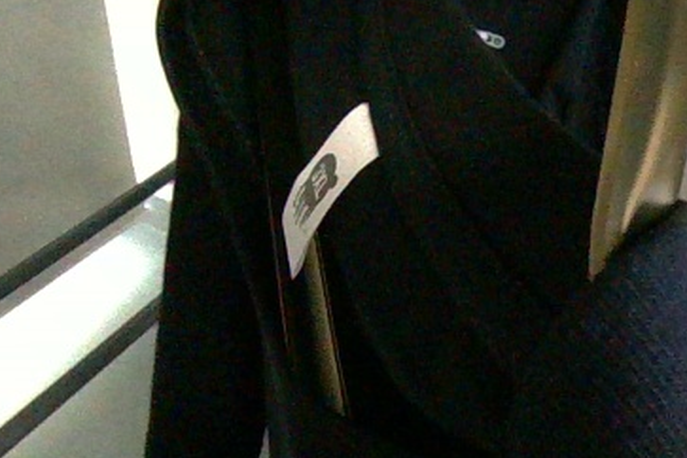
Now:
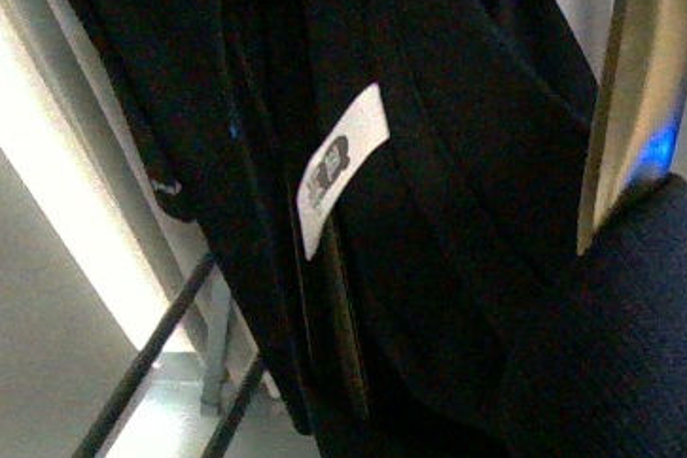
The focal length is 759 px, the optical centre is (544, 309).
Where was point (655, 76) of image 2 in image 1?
moved
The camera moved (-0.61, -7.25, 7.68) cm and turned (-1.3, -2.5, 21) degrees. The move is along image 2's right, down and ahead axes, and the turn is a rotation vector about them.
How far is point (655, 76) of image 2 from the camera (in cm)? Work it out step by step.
Same point in image 1: it moved, so can't triangulate
Estimated depth ≈ 7.5 cm
